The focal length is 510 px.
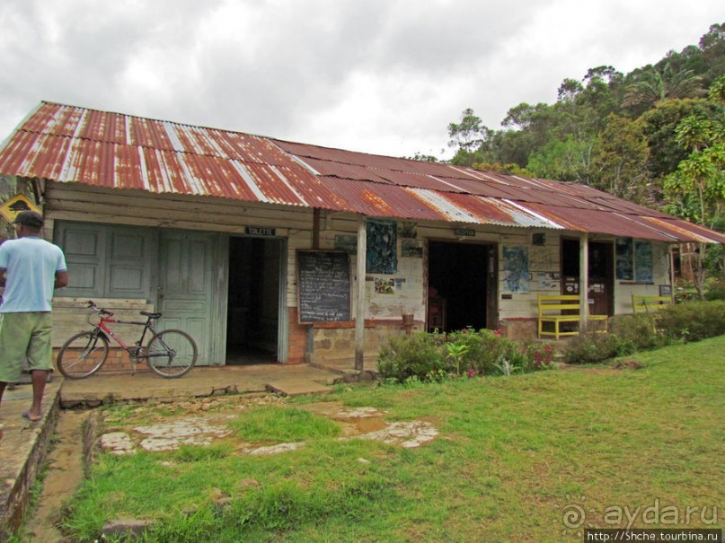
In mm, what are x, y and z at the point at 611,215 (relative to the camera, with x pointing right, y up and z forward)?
(5741, 1285, 11711)

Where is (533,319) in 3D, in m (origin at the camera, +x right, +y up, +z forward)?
(3.81, -1.06, 11.33)

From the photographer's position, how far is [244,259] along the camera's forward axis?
12.6 meters

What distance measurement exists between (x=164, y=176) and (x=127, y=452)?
374cm

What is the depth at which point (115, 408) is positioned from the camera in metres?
5.72

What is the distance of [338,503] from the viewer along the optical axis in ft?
10.3

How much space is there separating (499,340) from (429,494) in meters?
4.55

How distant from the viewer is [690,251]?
18.5m

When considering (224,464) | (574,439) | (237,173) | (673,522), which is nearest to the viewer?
(673,522)

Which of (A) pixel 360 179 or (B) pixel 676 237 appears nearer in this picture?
(A) pixel 360 179

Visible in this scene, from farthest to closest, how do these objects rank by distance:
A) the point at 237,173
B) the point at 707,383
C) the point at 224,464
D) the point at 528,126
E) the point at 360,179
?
the point at 528,126
the point at 360,179
the point at 237,173
the point at 707,383
the point at 224,464

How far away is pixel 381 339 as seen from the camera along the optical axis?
30.9 feet

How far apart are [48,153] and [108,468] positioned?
439cm

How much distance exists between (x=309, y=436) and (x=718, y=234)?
12.6 metres

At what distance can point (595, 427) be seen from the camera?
15.2 ft

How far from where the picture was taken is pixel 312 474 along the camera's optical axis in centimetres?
344

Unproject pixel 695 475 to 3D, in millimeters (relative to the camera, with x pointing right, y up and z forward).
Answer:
(2347, -1436, 3574)

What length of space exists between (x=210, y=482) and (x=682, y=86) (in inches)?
1885

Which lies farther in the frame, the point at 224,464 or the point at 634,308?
the point at 634,308

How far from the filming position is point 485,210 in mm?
8883

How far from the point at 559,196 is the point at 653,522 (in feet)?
36.2

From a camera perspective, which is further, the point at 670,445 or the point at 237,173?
the point at 237,173

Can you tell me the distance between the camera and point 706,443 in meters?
4.16
